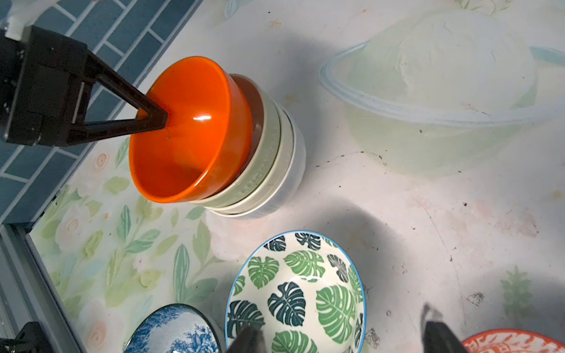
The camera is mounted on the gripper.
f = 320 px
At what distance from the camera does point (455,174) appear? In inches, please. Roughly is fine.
11
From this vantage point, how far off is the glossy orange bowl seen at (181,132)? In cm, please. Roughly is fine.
32
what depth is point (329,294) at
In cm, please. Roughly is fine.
30
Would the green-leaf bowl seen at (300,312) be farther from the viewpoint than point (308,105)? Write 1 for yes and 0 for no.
0
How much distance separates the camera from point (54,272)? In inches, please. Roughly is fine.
20
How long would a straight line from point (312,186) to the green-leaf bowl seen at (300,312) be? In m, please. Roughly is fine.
0.12
